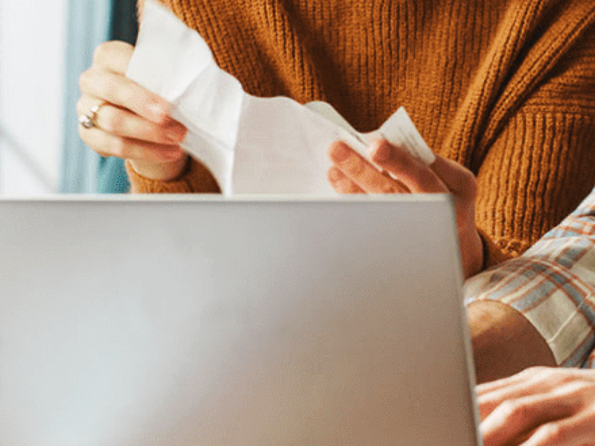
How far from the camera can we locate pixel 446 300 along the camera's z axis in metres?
0.44

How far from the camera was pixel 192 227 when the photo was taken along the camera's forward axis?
1.51 ft

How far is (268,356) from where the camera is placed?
18.5 inches

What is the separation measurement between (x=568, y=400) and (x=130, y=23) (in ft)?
9.51

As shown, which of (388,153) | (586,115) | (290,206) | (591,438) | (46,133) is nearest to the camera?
(290,206)

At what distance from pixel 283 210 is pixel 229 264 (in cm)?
3

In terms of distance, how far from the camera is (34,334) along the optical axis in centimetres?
51

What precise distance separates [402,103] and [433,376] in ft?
2.66

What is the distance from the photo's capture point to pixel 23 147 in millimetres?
3483

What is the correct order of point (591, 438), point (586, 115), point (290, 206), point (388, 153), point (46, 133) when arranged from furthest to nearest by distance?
point (46, 133), point (586, 115), point (388, 153), point (591, 438), point (290, 206)

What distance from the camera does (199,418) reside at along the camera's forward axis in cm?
49

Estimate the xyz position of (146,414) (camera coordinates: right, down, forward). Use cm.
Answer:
(-6, 7, 50)

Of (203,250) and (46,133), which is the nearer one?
(203,250)

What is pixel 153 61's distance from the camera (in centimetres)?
88

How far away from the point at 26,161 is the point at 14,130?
0.29ft

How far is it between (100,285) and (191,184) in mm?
691

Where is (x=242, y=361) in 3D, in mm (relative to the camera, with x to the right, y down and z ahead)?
(-19, 50, 475)

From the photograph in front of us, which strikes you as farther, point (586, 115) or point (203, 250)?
point (586, 115)

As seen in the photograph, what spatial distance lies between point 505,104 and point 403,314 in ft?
2.41

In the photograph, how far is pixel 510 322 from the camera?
0.77m

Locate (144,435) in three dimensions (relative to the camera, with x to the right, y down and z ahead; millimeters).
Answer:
(-58, 82, 508)

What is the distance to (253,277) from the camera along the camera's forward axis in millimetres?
458

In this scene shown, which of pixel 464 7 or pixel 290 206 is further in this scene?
pixel 464 7
